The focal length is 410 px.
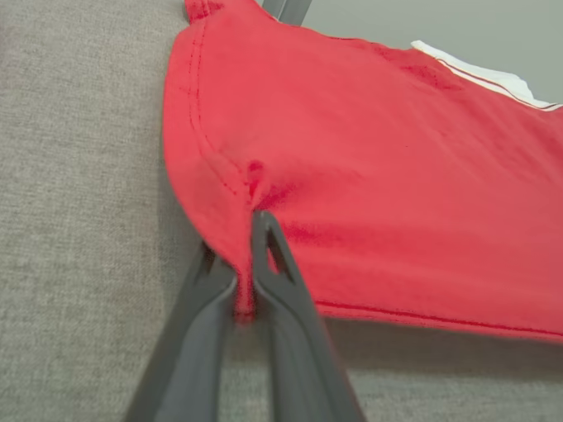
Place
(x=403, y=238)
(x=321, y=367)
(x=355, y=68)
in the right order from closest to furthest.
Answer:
1. (x=321, y=367)
2. (x=403, y=238)
3. (x=355, y=68)

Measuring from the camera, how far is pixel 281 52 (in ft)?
0.873

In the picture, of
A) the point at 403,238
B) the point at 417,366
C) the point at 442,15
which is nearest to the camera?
the point at 417,366

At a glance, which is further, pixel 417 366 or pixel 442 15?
pixel 442 15

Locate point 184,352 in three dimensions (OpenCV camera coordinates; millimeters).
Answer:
(-16, 23, 65)

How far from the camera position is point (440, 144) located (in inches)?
10.51

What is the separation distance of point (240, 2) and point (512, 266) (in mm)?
255

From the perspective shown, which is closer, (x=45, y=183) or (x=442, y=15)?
(x=45, y=183)

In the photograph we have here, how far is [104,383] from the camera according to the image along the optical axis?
0.111 m

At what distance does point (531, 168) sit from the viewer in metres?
0.303

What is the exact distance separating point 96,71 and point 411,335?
0.190m

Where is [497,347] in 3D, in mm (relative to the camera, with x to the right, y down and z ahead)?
(89, 57, 179)

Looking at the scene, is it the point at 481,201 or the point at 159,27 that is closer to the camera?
the point at 481,201

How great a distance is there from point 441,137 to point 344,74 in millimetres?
76

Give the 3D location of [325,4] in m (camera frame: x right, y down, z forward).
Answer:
(0.070, -0.336, 0.661)

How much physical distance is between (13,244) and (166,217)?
54 millimetres

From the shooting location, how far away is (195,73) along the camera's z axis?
0.208 m

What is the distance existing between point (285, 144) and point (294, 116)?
32 mm

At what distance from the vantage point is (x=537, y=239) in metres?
0.232

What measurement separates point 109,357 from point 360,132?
17.3 cm

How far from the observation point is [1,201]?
0.427 ft

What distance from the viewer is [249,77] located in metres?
0.227

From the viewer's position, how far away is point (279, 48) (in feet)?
0.889
